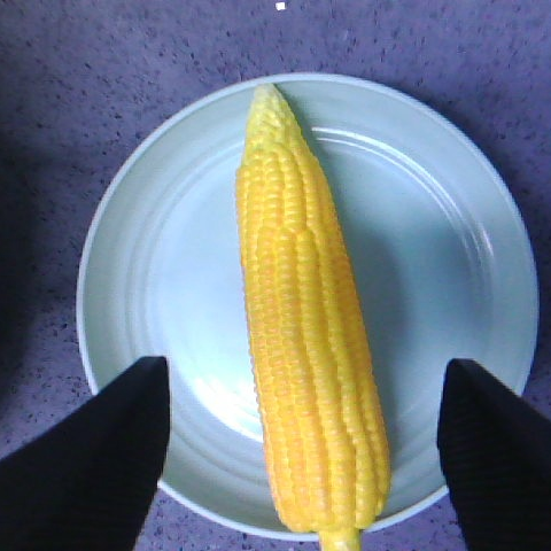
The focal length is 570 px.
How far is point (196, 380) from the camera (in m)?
0.26
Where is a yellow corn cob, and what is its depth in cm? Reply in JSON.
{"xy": [326, 448], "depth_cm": 20.8}
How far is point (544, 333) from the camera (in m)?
0.25
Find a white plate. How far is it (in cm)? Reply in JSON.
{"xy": [436, 234], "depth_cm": 25.3}
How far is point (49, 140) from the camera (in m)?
0.28
